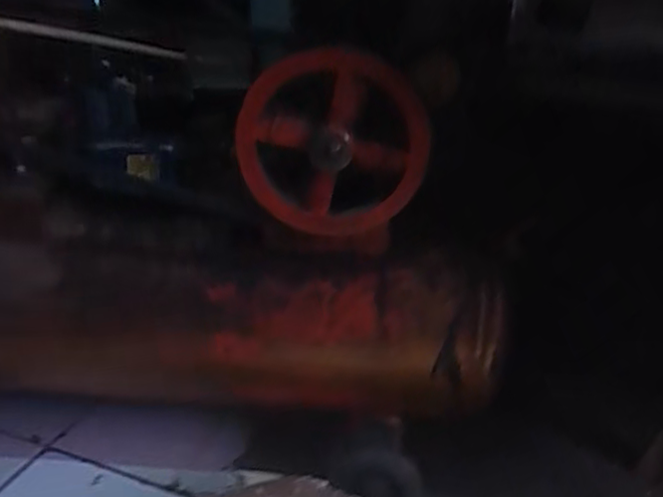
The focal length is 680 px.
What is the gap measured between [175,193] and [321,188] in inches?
5.29

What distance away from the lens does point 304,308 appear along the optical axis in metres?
0.596

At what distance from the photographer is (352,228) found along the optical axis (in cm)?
55.5

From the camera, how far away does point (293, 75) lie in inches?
19.61

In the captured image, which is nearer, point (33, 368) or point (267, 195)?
point (267, 195)

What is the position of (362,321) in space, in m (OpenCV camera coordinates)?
(0.027, 0.063, 0.589)

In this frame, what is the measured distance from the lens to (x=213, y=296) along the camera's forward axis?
592 mm

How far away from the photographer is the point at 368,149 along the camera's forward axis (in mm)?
530

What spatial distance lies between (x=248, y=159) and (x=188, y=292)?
13.2cm

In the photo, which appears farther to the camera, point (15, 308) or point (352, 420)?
point (352, 420)

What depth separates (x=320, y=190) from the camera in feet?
1.791

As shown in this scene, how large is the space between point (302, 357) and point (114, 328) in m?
0.173

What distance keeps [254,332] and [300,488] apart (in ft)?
0.491

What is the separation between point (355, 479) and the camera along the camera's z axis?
645mm

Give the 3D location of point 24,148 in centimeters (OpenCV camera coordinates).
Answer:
(-25.5, -8.3, 56.6)

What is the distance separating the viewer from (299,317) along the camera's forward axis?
60.0 cm

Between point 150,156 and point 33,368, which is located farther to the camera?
point 33,368

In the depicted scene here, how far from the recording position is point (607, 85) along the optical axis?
96.8 cm

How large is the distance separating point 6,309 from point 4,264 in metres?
0.046

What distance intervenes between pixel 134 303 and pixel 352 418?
242 millimetres

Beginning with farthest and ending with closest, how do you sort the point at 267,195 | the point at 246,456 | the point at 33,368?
the point at 246,456, the point at 33,368, the point at 267,195

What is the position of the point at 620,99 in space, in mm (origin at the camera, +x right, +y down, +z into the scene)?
(421, -217, 991)

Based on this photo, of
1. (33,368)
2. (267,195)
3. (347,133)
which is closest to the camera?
(347,133)
